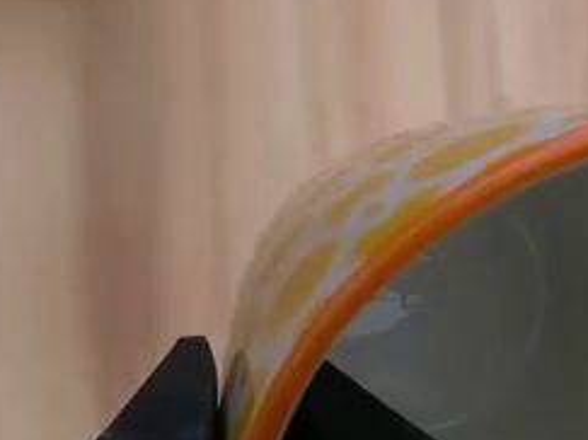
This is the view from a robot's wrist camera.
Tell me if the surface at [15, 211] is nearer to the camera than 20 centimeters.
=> no
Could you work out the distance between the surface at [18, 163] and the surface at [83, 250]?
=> 3.7 centimeters
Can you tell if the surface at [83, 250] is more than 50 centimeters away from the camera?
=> no
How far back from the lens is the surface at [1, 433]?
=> 24.7 centimeters
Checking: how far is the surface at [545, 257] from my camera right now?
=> 15.6 centimeters
